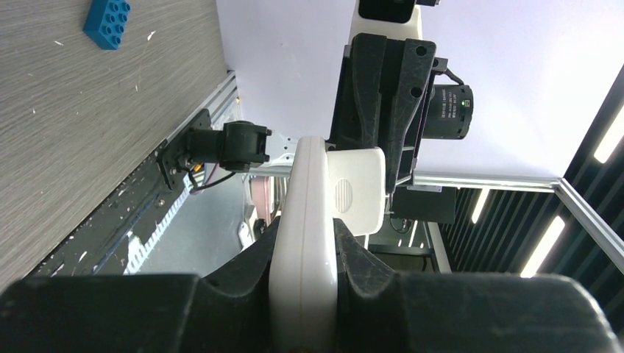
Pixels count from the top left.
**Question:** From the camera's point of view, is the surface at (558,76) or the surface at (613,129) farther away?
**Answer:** the surface at (613,129)

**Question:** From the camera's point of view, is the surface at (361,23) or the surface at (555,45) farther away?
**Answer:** the surface at (555,45)

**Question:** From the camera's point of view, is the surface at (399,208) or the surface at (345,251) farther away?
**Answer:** the surface at (399,208)

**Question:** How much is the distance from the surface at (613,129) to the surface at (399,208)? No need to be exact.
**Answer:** ~204cm

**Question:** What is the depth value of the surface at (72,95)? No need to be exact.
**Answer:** ~34cm

